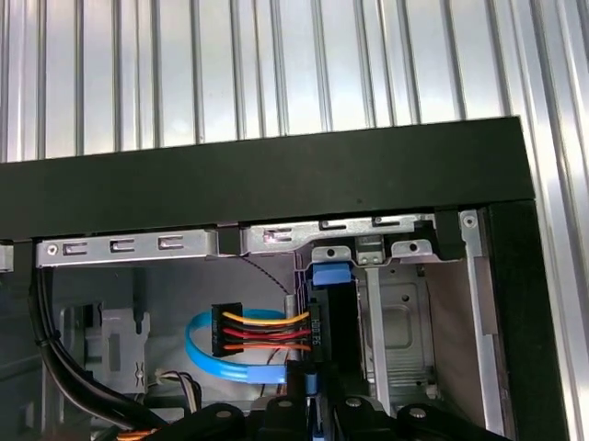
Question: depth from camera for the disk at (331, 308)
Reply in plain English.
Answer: 16.2cm or so.

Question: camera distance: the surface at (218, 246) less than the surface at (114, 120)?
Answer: yes

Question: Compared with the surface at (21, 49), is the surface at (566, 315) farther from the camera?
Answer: no

